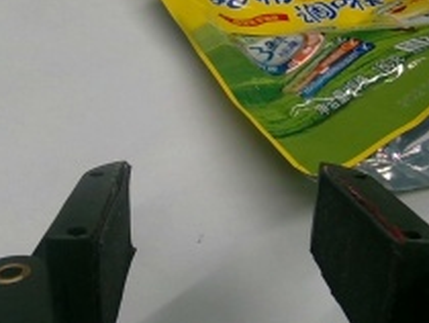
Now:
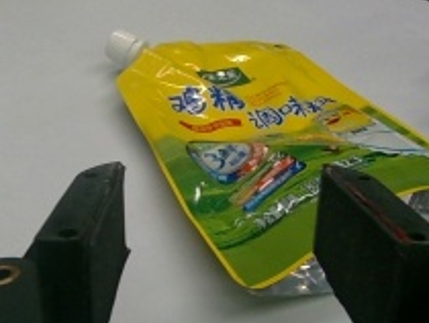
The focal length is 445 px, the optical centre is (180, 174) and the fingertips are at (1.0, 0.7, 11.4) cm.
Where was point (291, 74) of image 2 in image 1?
out of view
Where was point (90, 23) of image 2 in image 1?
out of view
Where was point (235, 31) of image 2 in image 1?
out of view
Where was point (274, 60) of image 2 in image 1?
out of view
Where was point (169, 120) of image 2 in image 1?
[207, 11]
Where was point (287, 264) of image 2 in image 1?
[359, 150]
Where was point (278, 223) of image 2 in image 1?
[345, 108]
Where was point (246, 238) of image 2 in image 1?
[306, 125]
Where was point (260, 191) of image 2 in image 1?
[320, 75]
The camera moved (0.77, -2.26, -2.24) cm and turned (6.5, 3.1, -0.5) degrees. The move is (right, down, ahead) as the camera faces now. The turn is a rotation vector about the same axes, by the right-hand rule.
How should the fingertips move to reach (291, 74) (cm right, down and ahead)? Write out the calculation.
Match in image 1: out of view, so can't triangulate
Depth by eye: about 29.4 cm
Right of the camera = (x - centre x) * depth / focal length = (291 - 180) * 29.4 / 445 = 7.3 cm
Down from the camera = (y - centre y) * depth / focal length = (74 - 174) * 29.4 / 445 = -6.6 cm
From the fingertips = (right, down, depth) - fingertips = (7.3, -6.6, 29.4) - (1.0, 0.7, 11.4) = (6.3, -7.3, 18.0) cm
Between the fingers? no
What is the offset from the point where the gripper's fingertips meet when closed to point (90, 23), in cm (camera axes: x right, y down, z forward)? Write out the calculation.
Match in image 1: out of view, so can't triangulate
Depth by eye: about 33.8 cm
Right of the camera = (x - centre x) * depth / focal length = (90 - 180) * 33.8 / 445 = -6.8 cm
Down from the camera = (y - centre y) * depth / focal length = (23 - 174) * 33.8 / 445 = -11.5 cm
From the fingertips = (right, down, depth) - fingertips = (-6.8, -11.5, 33.8) - (1.0, 0.7, 11.4) = (-7.8, -12.2, 22.4) cm
Between the fingers? no
